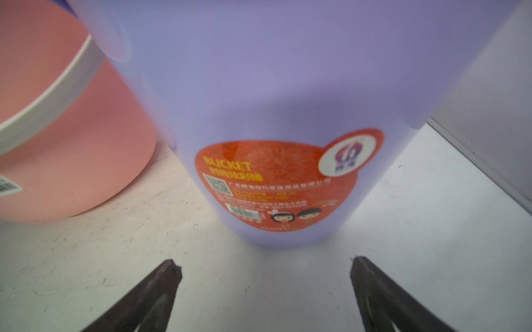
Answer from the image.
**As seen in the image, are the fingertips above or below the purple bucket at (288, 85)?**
below

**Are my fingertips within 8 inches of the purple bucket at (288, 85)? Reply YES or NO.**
YES

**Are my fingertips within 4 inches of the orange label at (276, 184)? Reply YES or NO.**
YES

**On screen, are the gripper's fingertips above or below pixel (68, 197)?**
below

